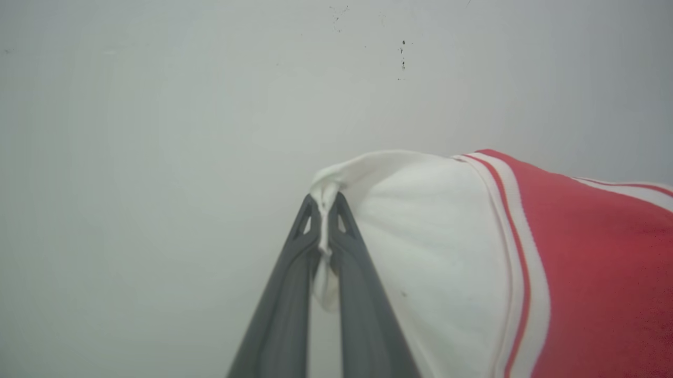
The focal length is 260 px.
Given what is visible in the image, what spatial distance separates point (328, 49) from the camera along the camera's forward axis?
0.437 meters

